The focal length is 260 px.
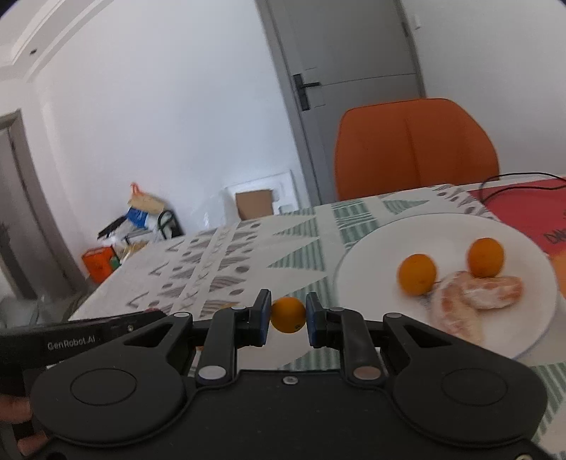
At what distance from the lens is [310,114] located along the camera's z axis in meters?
1.472

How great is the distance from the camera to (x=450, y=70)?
934mm

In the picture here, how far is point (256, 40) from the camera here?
127.7cm

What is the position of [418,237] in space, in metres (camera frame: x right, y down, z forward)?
(0.140, 0.004, 0.266)

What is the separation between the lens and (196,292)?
1.046 feet

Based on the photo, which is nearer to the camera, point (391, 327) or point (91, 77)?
point (391, 327)

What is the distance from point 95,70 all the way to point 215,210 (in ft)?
5.249

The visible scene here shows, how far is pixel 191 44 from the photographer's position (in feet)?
4.242

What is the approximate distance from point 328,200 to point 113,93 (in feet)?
5.950

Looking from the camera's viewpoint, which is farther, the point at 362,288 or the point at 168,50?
the point at 168,50

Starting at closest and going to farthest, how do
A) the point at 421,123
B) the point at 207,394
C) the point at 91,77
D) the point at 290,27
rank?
the point at 207,394, the point at 421,123, the point at 290,27, the point at 91,77

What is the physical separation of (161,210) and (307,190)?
1038mm

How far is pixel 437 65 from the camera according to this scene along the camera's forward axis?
1034mm

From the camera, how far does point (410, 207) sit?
1.217 feet

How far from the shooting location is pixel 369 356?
0.064 meters

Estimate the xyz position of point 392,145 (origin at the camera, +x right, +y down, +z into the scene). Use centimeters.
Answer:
(27.1, -23.5, 64.0)

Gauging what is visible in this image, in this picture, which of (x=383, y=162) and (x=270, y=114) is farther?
(x=270, y=114)

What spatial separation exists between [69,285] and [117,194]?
130.7 centimetres

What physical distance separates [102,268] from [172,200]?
1076mm

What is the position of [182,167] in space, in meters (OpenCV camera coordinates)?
(-0.754, -0.457, 1.692)

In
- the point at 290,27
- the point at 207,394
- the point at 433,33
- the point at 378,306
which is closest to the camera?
the point at 207,394

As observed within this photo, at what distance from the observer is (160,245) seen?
52.6cm

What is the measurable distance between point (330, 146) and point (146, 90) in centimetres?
133.5
